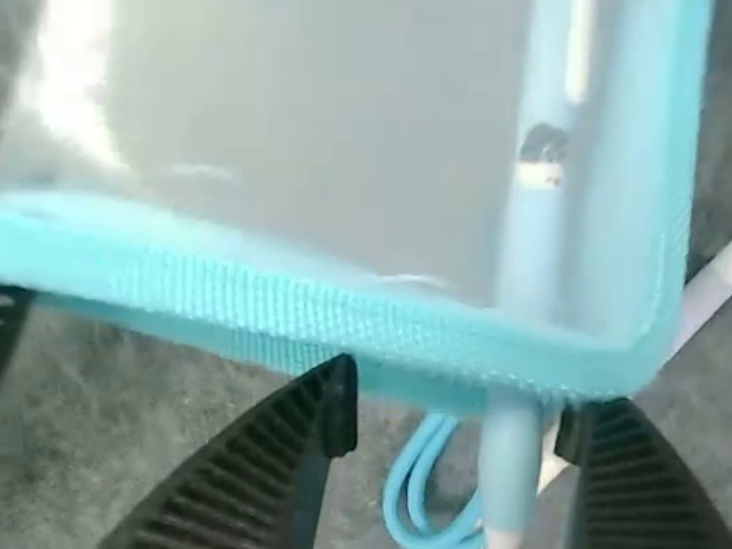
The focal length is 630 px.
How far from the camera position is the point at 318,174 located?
0.210 metres

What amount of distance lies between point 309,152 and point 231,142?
2.6 cm

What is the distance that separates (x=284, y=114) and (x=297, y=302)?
0.106m

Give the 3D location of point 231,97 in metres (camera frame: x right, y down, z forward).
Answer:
(-0.044, -0.058, 0.212)

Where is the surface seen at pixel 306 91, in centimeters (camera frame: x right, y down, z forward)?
(-1.9, -6.0, 21.0)

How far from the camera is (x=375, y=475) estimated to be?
0.225 meters

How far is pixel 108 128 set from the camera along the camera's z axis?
0.703 ft

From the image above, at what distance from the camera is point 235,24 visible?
0.209 metres

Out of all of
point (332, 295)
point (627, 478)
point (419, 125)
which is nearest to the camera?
point (627, 478)

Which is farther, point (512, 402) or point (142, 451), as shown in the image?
point (142, 451)

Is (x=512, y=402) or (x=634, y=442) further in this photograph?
(x=512, y=402)

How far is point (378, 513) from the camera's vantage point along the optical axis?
0.746ft

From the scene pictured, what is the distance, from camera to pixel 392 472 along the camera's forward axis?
0.729 feet

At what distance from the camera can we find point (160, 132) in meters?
0.216

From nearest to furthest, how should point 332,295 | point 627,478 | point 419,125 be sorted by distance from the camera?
point 627,478, point 332,295, point 419,125

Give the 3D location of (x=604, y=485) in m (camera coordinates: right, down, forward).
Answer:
(0.036, 0.031, 0.093)

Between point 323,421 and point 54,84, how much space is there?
0.530 ft

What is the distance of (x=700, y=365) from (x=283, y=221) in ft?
0.491

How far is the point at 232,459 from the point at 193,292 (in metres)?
0.038

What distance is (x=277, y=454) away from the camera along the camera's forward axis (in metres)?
0.102

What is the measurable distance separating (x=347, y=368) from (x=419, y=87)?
0.113 metres

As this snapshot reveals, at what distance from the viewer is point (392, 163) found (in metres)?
0.208

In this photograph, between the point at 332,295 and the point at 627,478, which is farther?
the point at 332,295
